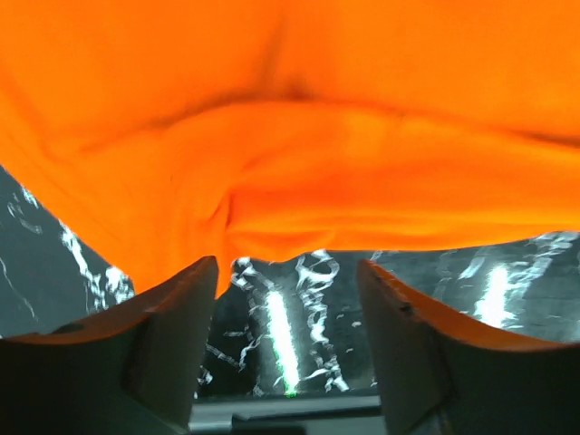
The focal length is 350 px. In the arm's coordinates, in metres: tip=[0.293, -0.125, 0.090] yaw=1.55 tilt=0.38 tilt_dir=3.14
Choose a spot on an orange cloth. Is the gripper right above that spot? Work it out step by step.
Orange cloth: pixel (275, 130)
Spot straight below the gripper: (289, 199)
Gap right in the picture ≈ -0.008 m
Gap up in the picture ≈ 0.040 m
Picture right, in the arm's axes = (cos(yaw), sin(yaw)) = (cos(1.55), sin(1.55)) = (0.021, 1.000)
Picture up, in the arm's axes = (-sin(yaw), cos(yaw)) = (-1.000, 0.021)
Move = gap right × picture right + gap up × picture up = -0.008 × (0.021, 1.000) + 0.040 × (-1.000, 0.021) = (-0.040, -0.007) m
New position = tip + move = (0.293, -0.125) + (-0.040, -0.007) = (0.253, -0.132) m
Length of the move = √((-0.040)² + (-0.007)²) = 0.041 m
Lined up (within 0.02 m)? 0.041 ≥ 0.02, so no
